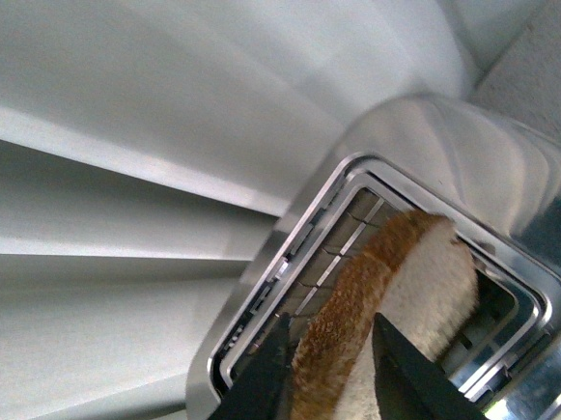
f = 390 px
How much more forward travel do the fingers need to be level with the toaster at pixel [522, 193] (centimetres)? 7 centimetres.
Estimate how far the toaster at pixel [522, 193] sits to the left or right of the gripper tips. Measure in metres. 0.09 metres right.
